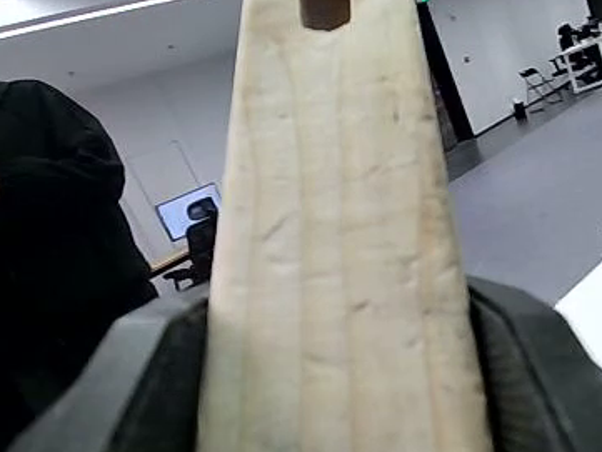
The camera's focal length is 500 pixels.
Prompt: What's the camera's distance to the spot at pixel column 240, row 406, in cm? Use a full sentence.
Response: From the viewpoint of this photo, the spot at pixel column 240, row 406 is 7.0 cm away.

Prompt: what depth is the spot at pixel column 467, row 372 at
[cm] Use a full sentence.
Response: The camera is separated from the spot at pixel column 467, row 372 by 6.9 cm.

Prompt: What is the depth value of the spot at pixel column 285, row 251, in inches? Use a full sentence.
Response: The depth of the spot at pixel column 285, row 251 is 3.2 in.

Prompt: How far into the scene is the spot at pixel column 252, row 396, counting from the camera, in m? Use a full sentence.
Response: The estimated depth of the spot at pixel column 252, row 396 from the camera is 0.071 m.

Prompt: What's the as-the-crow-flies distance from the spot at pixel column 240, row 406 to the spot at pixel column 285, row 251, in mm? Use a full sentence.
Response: The distance separating the spot at pixel column 240, row 406 and the spot at pixel column 285, row 251 is roughly 25 mm.

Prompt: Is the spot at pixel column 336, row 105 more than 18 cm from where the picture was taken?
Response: No

